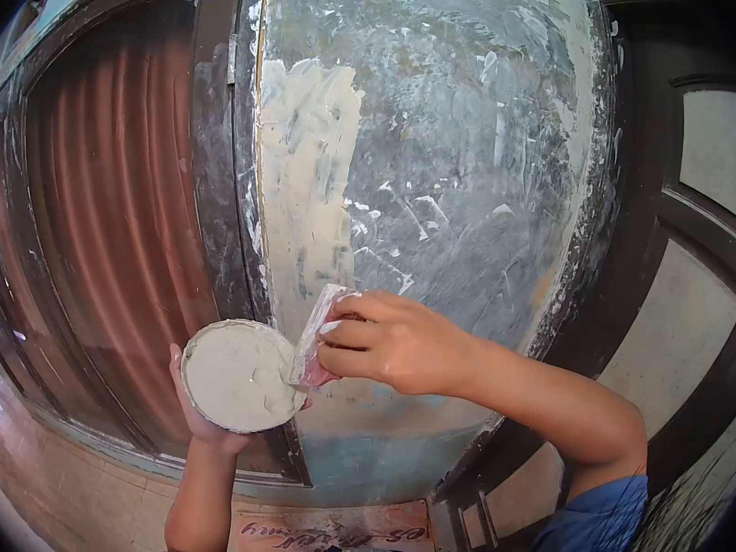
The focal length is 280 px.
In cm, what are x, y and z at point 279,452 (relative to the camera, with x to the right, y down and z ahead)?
(-27.3, 55.5, 73.3)

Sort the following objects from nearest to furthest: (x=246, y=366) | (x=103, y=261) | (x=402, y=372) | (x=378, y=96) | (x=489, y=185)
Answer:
1. (x=402, y=372)
2. (x=246, y=366)
3. (x=378, y=96)
4. (x=489, y=185)
5. (x=103, y=261)

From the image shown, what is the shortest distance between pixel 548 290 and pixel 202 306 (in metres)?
0.915

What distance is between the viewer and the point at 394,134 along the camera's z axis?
0.359 m

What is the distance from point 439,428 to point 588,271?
58.3cm

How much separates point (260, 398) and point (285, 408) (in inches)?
1.14

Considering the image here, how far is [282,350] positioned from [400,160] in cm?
30.3

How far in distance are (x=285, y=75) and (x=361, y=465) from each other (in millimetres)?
1042

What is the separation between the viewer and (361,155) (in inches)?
14.50

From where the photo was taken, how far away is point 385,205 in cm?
40.7

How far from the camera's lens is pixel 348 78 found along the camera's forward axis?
0.311 metres

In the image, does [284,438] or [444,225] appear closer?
[444,225]

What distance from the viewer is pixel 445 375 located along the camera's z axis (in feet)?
0.705

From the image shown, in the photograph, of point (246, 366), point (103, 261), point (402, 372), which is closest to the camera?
point (402, 372)

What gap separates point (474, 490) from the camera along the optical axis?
2.765 feet

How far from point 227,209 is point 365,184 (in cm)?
21.3

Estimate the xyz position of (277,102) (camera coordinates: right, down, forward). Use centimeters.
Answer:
(-11.9, -23.5, 31.5)

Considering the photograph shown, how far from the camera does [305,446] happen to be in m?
0.712

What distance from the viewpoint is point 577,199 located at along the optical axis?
0.421 metres

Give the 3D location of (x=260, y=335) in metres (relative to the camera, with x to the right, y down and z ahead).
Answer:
(-0.137, 0.075, 0.339)

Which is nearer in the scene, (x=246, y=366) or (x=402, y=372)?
(x=402, y=372)

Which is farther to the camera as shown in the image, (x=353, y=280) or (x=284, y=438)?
(x=284, y=438)

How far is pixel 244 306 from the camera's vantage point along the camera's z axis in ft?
1.557
